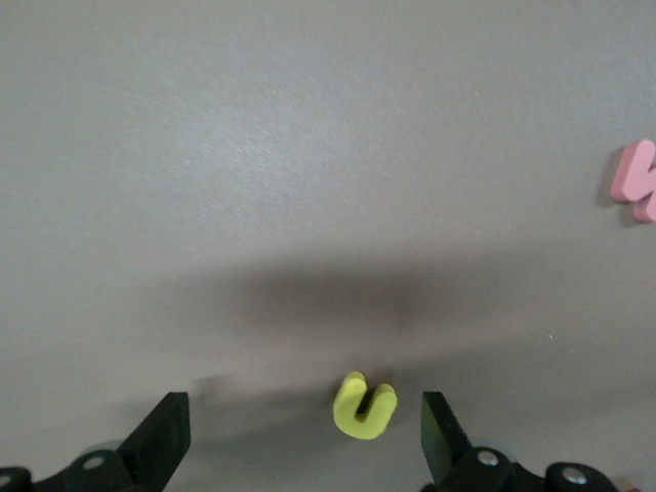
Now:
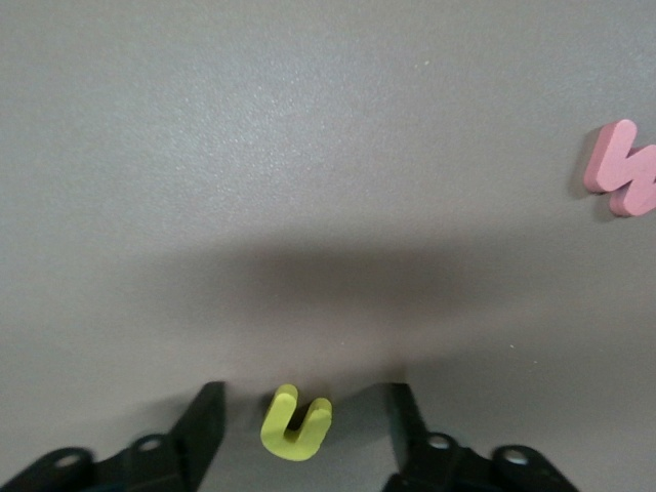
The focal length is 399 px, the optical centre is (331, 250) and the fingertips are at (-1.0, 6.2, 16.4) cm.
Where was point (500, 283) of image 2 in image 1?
[527, 286]
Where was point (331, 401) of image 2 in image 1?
[393, 386]
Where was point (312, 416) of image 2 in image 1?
[377, 400]
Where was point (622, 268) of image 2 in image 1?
[645, 267]
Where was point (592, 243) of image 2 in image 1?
[618, 246]
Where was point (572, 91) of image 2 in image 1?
[598, 116]
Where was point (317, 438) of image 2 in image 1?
[383, 419]
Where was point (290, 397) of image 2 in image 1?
[360, 381]
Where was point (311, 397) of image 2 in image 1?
[376, 382]
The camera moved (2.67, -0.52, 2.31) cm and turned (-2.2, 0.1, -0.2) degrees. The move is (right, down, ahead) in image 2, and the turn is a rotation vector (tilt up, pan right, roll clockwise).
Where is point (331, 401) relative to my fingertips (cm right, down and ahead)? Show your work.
Same point in image 1: (393, 386)
Lens distortion: small
Corrected for the turn = (393, 386) rotated by (2.2, -0.1, 0.2) degrees = (391, 369)
Shift in x = 391 - 331 = 60 px
Pixels from centre = 391 - 331 = 60 px
Depth = (focal length · move right - pixels from centre · move ahead) / shift = (399 · 2.67 - 60 · 2.31) / 60 = (1065.33 - 138.6) / 60 = 926.73 / 60 = 15.4 cm
Right of the camera = (x - centre x) · depth / focal length = (331 - 331) · 15.4 / 399 = 0.0 cm
Down from the camera = (y - centre y) · depth / focal length = (401 - 250) · 15.4 / 399 = 5.8 cm
Offset = (right, down, depth) - fingertips = (0.0, 5.8, 15.4) - (-1.0, 6.2, 16.4) = (1.0, -0.4, -1.0) cm
Between the fingers? yes
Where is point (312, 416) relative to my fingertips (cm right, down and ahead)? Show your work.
Same point in image 1: (377, 400)
Lens distortion: small
Corrected for the turn = (377, 400) rotated by (2.2, -0.1, 0.2) degrees = (375, 383)
Shift in x = 375 - 312 = 63 px
Pixels from centre = 375 - 331 = 44 px
Depth = (focal length · move right - pixels from centre · move ahead) / shift = (399 · 2.67 - 44 · 2.31) / 63 = (1065.33 - 101.64) / 63 = 963.69 / 63 = 15.3 cm
Right of the camera = (x - centre x) · depth / focal length = (312 - 331) · 15.3 / 399 = -0.7 cm
Down from the camera = (y - centre y) · depth / focal length = (416 - 250) · 15.3 / 399 = 6.4 cm
Offset = (right, down, depth) - fingertips = (-0.7, 6.4, 15.3) - (-1.0, 6.2, 16.4) = (0.3, 0.2, -1.1) cm
Between the fingers? yes
